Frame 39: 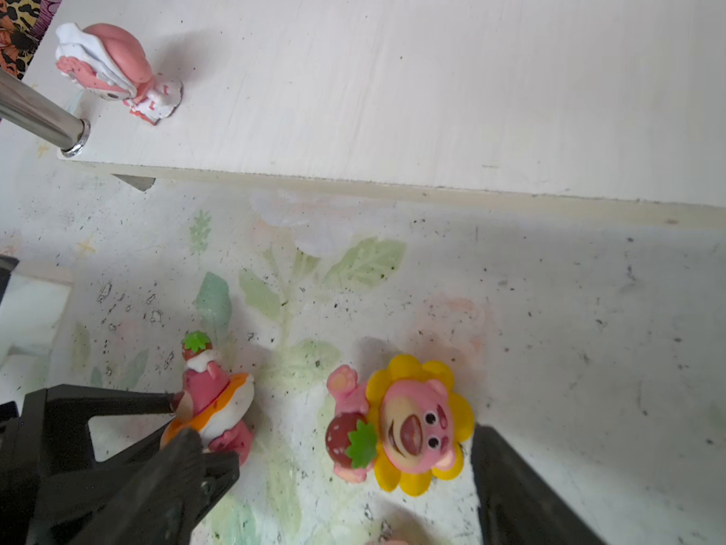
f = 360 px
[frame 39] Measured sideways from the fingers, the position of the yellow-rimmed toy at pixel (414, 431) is 3.6 cm to the right.
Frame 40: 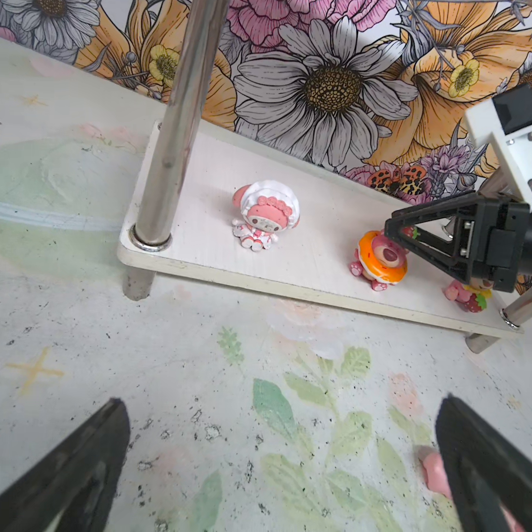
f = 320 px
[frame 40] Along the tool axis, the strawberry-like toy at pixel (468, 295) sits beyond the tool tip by 24.3 cm.
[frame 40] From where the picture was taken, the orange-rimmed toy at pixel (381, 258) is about 30.9 cm away.
